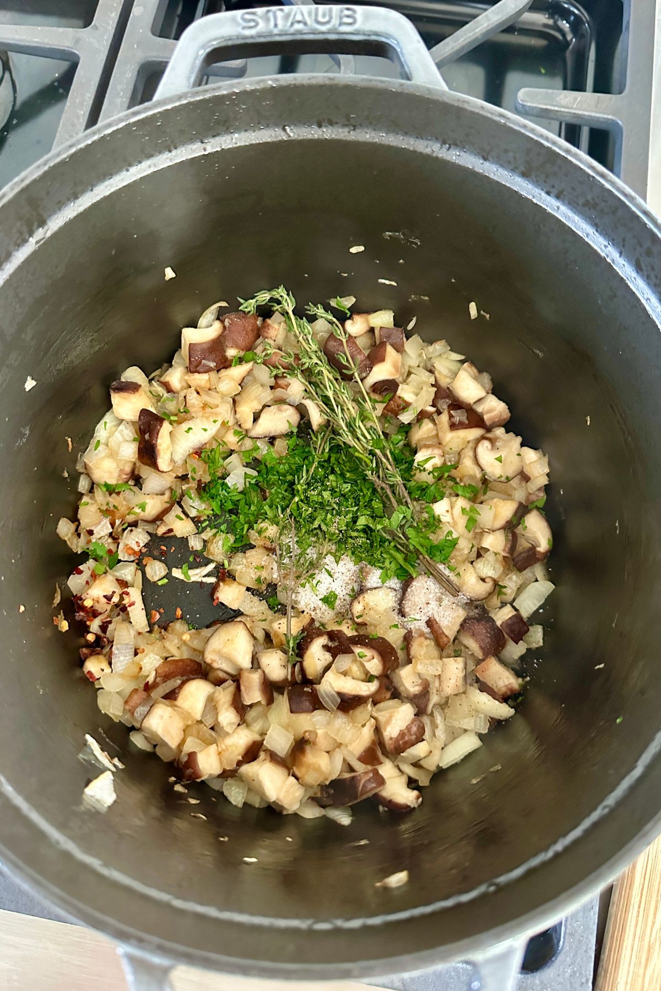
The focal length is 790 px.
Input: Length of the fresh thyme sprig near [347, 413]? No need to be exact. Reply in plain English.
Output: The actual length of the fresh thyme sprig near [347, 413] is close to 14cm.
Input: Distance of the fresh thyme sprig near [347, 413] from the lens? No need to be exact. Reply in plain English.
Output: The scene depth at the fresh thyme sprig near [347, 413] is 32cm.
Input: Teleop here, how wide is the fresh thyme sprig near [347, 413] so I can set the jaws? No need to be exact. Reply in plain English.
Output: The physical width of the fresh thyme sprig near [347, 413] comes out to 2cm.
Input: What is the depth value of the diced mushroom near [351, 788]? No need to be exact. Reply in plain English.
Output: From where the picture was taken, the diced mushroom near [351, 788] is about 28cm away.
